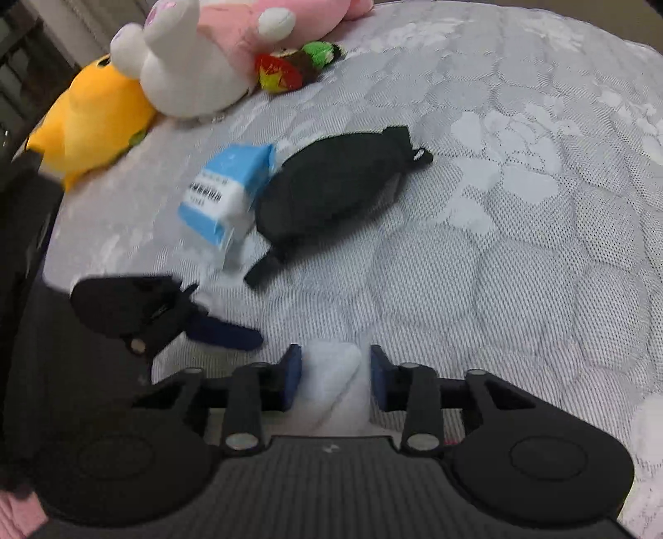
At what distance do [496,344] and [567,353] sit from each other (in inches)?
1.92

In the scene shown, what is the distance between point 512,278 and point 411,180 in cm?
10.9

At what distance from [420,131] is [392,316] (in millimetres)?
175

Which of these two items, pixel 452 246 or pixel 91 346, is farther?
pixel 452 246

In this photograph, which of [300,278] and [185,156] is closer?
[300,278]

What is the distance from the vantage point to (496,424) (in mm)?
58

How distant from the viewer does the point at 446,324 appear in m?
0.177

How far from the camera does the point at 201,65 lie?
0.296 meters

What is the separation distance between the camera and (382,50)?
0.346 meters

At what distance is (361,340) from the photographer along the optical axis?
19.1 cm

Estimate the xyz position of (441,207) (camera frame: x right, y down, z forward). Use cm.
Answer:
(7.8, -5.4, 21.0)

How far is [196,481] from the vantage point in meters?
0.042

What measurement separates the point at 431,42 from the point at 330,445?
0.485 metres

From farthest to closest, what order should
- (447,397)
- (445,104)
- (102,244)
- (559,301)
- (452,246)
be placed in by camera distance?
1. (102,244)
2. (445,104)
3. (452,246)
4. (559,301)
5. (447,397)

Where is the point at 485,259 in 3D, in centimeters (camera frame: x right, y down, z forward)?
(9.8, -1.5, 18.4)

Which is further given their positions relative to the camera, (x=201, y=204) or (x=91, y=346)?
(x=201, y=204)

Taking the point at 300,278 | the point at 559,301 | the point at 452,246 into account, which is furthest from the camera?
the point at 300,278

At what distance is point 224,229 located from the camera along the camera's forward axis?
0.224 metres

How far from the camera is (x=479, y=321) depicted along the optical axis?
17.1cm

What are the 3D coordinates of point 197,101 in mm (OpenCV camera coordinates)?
(-192, -254, 349)

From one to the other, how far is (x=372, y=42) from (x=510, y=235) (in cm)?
38.8

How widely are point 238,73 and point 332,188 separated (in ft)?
0.889

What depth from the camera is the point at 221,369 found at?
212 mm
